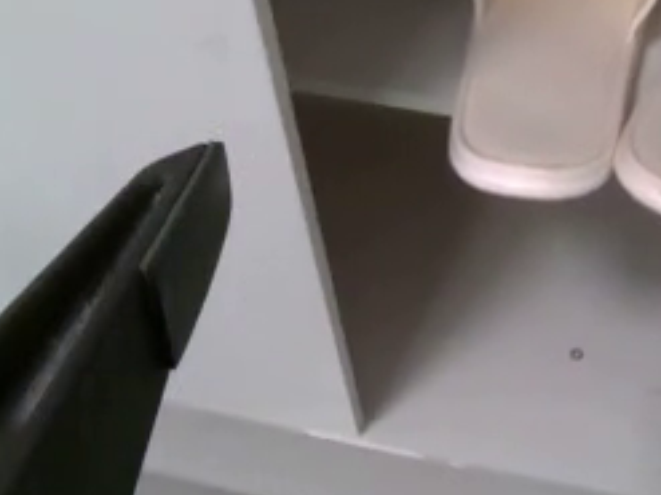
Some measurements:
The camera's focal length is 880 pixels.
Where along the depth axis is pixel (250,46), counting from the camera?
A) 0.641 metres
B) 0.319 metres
B)
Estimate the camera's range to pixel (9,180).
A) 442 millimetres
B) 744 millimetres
A)
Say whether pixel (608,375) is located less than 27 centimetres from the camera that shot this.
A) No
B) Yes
A)
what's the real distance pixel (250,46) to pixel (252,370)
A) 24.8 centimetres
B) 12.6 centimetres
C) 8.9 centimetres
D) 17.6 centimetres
A)
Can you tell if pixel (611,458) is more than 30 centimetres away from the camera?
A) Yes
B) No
A)
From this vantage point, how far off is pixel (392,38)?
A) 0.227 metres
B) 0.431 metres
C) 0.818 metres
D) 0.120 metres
B)
